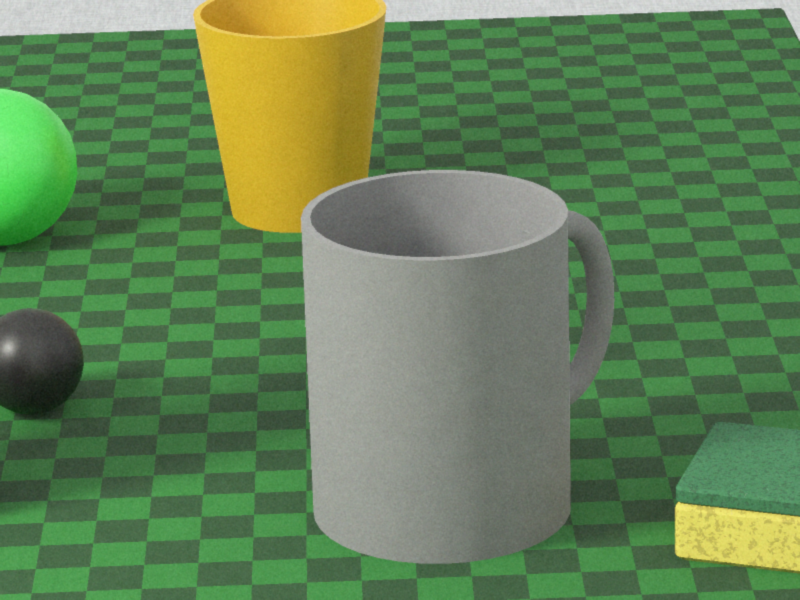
1. Tell me how far into the scene the cup at (290, 99) sits, measured from the camera.
Estimated at 4.4 feet.
2. Estimate depth: the mug at (446, 361).
3.4 feet from the camera.
3. Which is further off, the spot at pixel (415, 267) or the spot at pixel (25, 183)?
My answer is the spot at pixel (25, 183).
4. Estimate the distance that separates the mug at (446, 361) and the ball at (37, 361).
About 0.7 feet, straight-line.
5. Relative to the camera, is the spot at pixel (236, 265) nearer than the spot at pixel (587, 338)?
No.
6. delta depth the spot at pixel (385, 86) vs the ball at (37, 361)?
About 1.3 feet.
